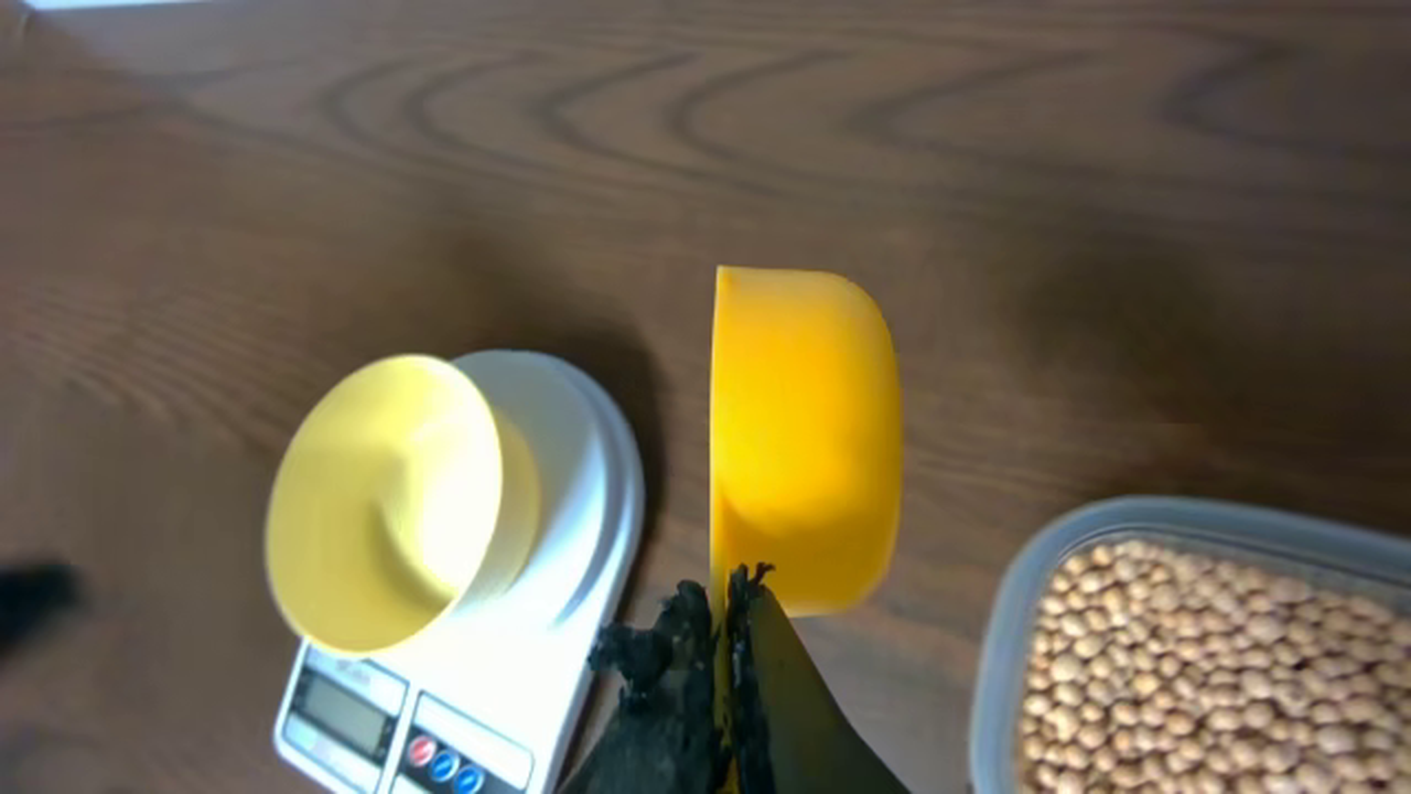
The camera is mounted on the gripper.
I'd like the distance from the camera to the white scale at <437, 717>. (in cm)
The white scale at <437, 717> sits about 31.3 centimeters away.
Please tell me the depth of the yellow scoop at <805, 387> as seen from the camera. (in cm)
Maybe 11.1 centimeters.
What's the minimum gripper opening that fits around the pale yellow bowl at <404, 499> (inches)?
Best guess: 4.6 inches.
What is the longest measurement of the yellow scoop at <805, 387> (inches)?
around 2.3 inches
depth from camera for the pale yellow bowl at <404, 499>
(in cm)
That's 32.8 centimeters.
